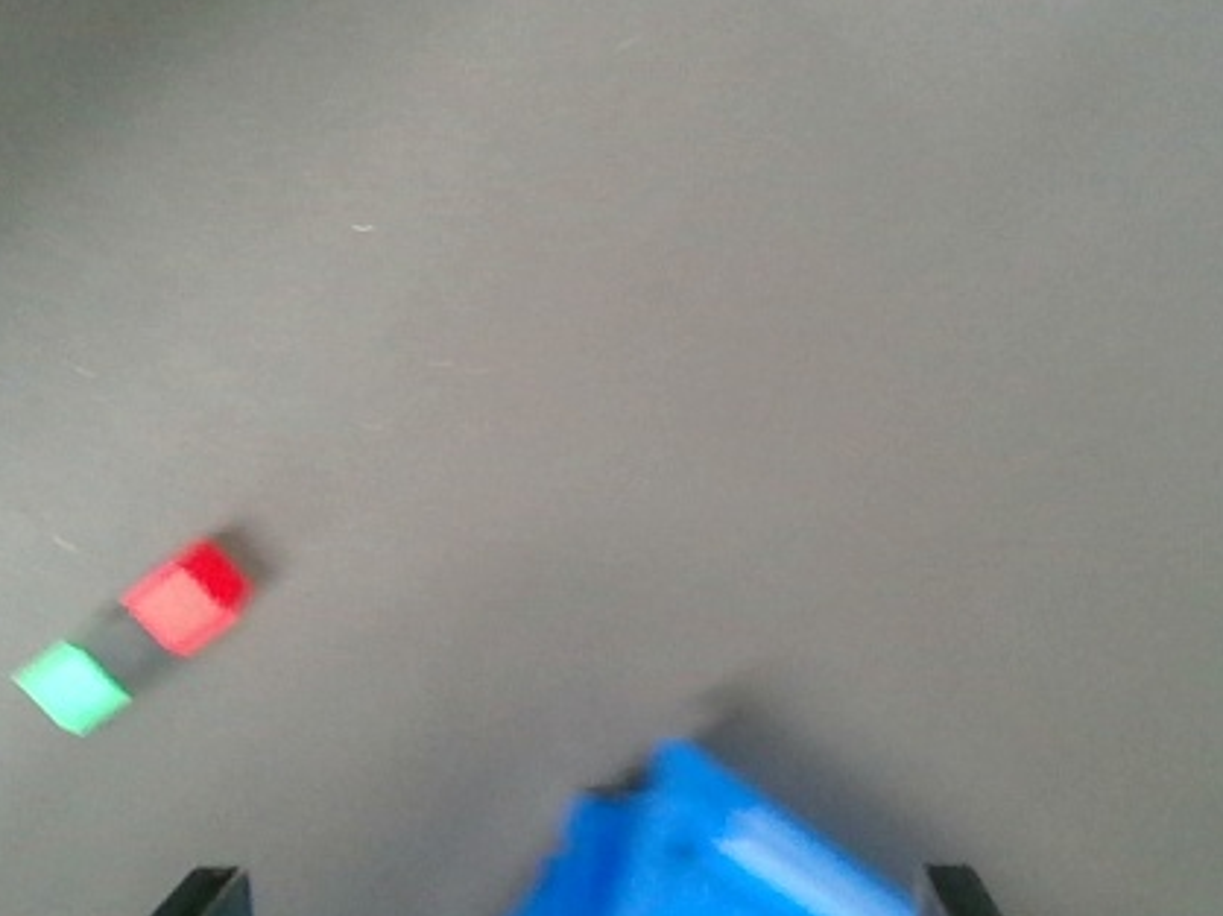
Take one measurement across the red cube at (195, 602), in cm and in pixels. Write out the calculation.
Real size ≈ 4.1 cm
Edges: (162, 564), (221, 633)
Apparent size = √((221 − 162)² + (633 − 564)²) = 91 px
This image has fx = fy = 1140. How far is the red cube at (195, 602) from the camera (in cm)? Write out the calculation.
Depth = focal length × real size / apparent size = 1140 × 4.1 / 91 = 51.4 cm
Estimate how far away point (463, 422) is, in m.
0.54
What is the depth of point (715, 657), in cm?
58.7
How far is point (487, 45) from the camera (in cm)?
49.0
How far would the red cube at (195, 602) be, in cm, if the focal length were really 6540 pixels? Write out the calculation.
Depth = focal length × real size / apparent size = 6540 × 4.1 / 91 = 294.7 cm
